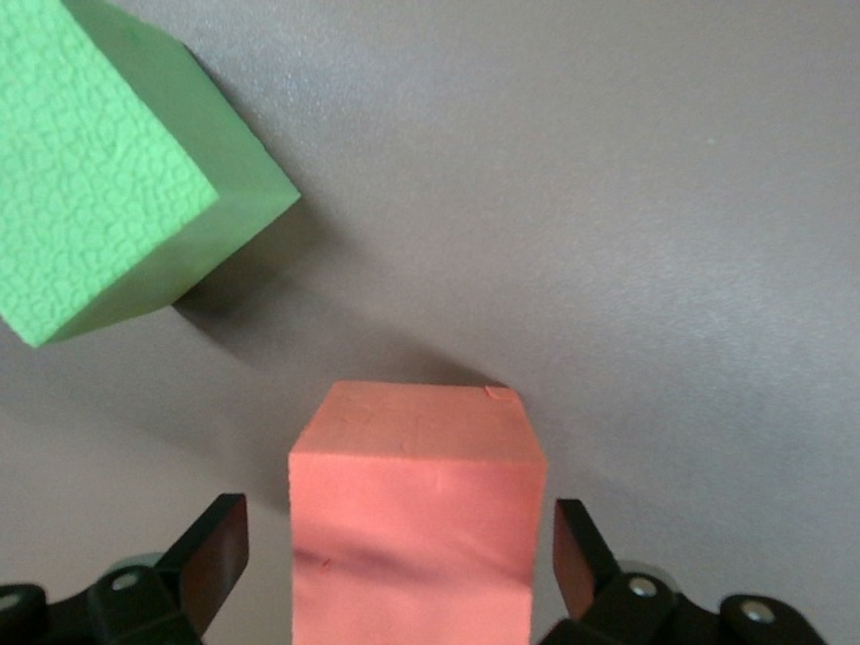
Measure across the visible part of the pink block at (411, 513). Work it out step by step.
Actual size ≈ 6.0 cm
Endpoints: (290, 513), (539, 513)
Size in pixels = 539 - 290 = 249 px
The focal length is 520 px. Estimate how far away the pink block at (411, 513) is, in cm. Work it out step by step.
Depth = focal length · actual size / size in pixels = 520 · 6.0 / 249 = 12.5 cm
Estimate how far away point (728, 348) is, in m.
0.175
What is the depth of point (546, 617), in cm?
19.9
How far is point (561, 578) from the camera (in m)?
0.142
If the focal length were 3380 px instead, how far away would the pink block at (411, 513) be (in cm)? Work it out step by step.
Depth = focal length · actual size / size in pixels = 3380 · 6.0 / 249 = 81.4 cm
